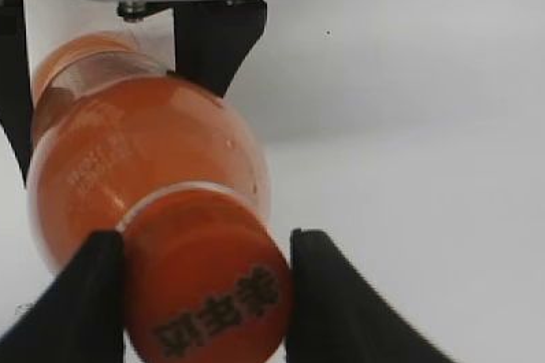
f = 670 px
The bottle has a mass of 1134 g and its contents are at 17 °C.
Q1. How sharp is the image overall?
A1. It is somewhat soft and blurry, with little fine detail.

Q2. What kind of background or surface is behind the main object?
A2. A plain white or light grey surface

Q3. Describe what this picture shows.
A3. An orange bottle with dark characters on its cap is seen up close between black gripper parts, against a plain pale background.

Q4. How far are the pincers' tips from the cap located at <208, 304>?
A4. 0.5 in

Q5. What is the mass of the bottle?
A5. 1134 g

